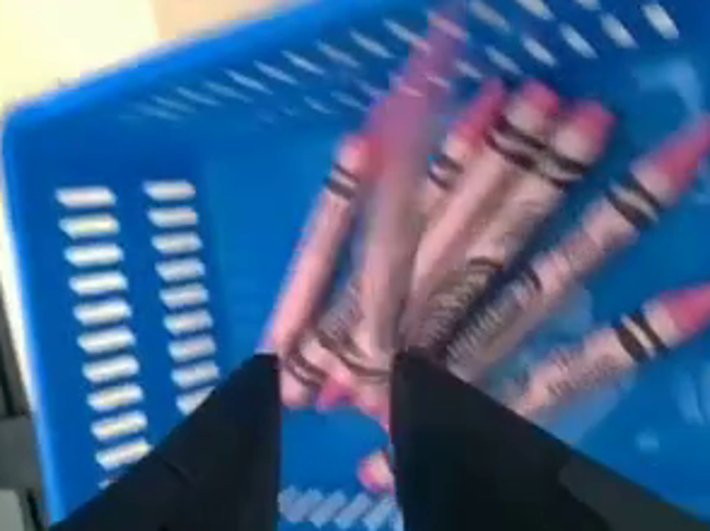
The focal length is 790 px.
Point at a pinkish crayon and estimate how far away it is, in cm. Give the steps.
Pixel: (532, 201)
Opposite edges: (411, 340), (601, 106)
Size in pixels = √((601 - 411)² + (340 - 106)²) = 301 px
True size ≈ 5.8 cm
Distance from the camera = focal length · true size / size in pixels = 790 · 5.8 / 301 = 15.2 cm
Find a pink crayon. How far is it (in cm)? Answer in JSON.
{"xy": [580, 365], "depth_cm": 15.0}
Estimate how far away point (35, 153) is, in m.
0.177
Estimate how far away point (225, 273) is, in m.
0.212
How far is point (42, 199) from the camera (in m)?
0.179
